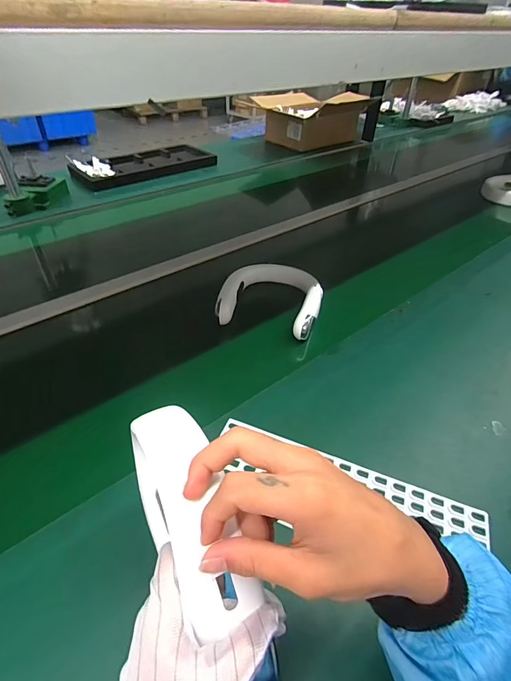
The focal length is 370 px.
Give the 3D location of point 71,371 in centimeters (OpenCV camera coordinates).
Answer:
(-72.5, 12.4, 146.2)

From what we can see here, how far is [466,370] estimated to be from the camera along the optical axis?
0.636 meters

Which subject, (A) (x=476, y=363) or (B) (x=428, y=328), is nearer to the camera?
(A) (x=476, y=363)

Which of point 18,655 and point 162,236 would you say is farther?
point 162,236

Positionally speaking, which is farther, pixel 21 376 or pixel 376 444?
pixel 21 376

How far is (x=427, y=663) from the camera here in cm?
22.7

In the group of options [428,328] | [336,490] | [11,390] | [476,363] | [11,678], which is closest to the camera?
[336,490]

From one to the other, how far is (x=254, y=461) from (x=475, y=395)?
51.4 centimetres

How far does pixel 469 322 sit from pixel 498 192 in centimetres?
80.8

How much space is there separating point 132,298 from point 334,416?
1.143 metres

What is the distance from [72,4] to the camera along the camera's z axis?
207mm

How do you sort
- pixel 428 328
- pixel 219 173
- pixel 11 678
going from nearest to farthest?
pixel 11 678 < pixel 428 328 < pixel 219 173

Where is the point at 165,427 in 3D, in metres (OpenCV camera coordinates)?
(-0.069, 0.067, 0.286)

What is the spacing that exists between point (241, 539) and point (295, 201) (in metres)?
1.658

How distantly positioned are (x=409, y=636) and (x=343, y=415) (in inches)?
13.54

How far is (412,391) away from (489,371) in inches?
6.09

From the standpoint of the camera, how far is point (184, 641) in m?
0.204

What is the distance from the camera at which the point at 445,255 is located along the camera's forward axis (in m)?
1.070

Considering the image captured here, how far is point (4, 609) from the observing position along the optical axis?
35.3cm

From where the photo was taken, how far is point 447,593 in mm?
218

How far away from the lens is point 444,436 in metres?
0.541

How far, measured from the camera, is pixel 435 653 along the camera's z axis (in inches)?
9.00

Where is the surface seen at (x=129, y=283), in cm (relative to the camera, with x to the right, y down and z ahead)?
(-28.4, -12.8, 83.9)
